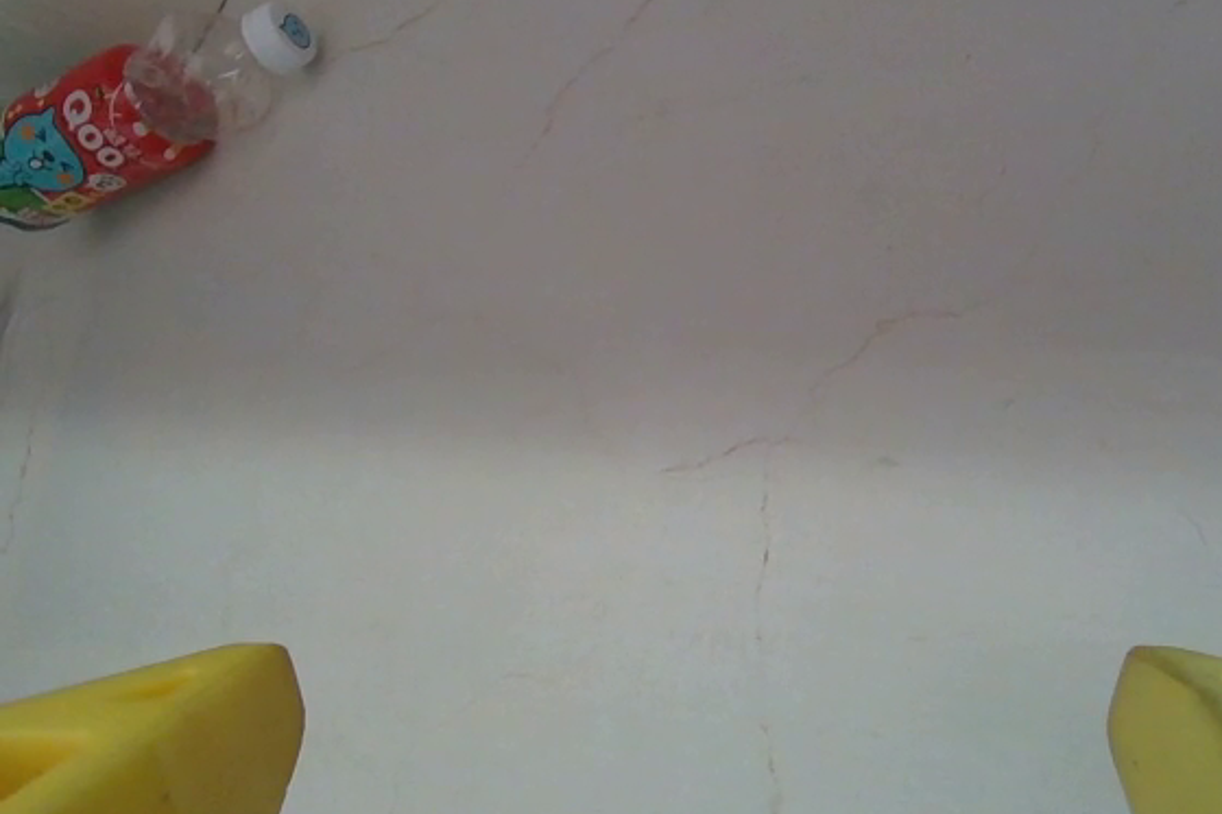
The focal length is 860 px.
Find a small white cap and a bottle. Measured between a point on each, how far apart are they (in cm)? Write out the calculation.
Small white cap: pixel (278, 36), depth ~ 39.6 cm
Bottle: pixel (138, 112), depth ~ 41.1 cm
Difference in the image plane ~ 8.1 cm
Depth difference = 41.1 - 39.6 = 1.5 cm
Distance = sqrt(difference in the image plane**2 + depth difference**2) = sqrt(8.1**2 + 1.5**2) = 8.2 cm
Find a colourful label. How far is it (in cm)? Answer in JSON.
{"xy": [79, 149], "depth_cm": 41.7}
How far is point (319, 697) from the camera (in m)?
0.33
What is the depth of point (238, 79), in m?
0.42
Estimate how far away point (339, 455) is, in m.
0.35
